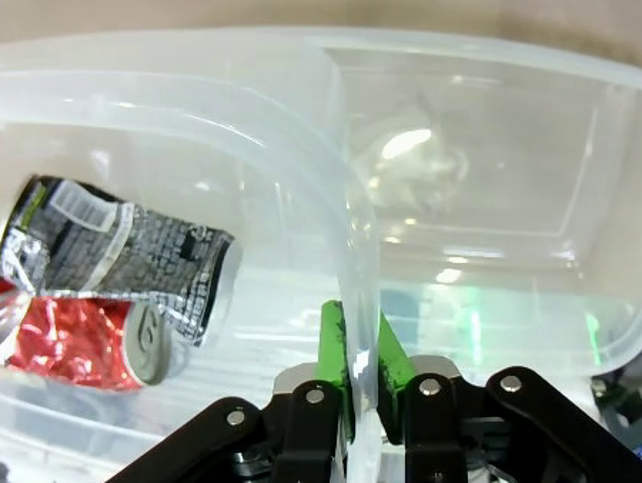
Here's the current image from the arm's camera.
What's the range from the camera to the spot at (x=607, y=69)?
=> 20.6 centimetres
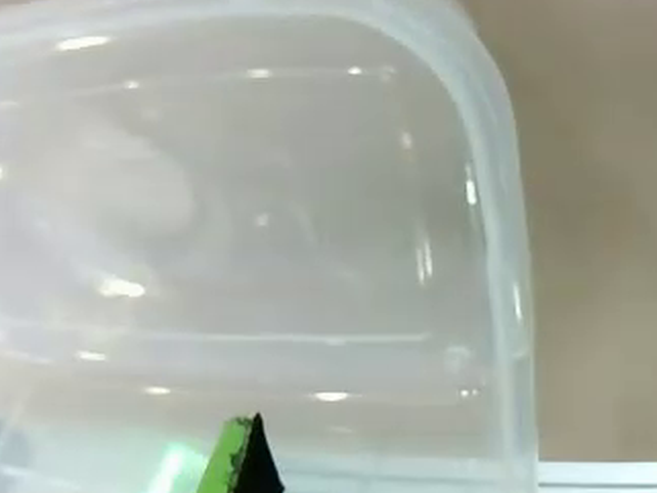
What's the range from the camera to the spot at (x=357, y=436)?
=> 32.9 centimetres
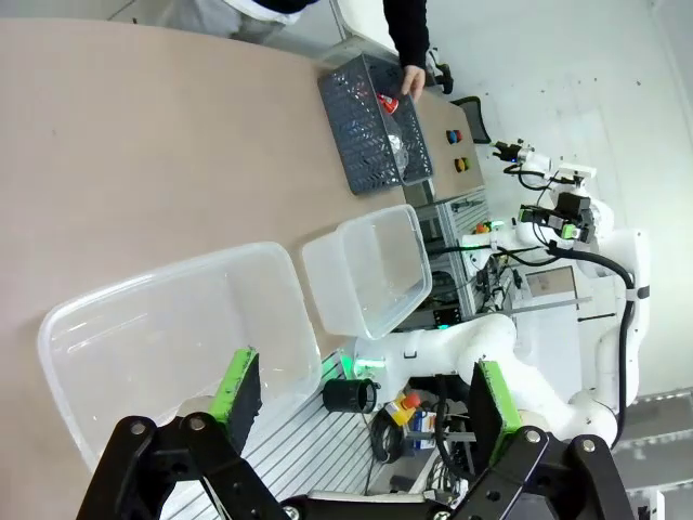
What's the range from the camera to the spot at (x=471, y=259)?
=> 202.9 centimetres
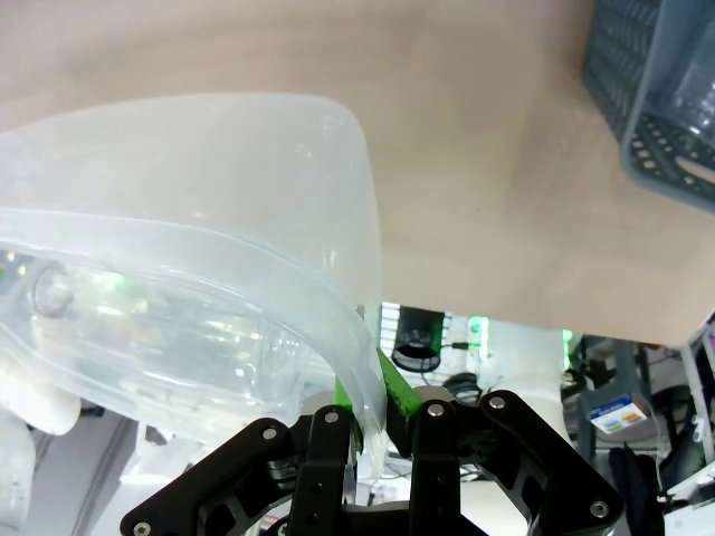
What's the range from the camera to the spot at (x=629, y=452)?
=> 194.5 centimetres
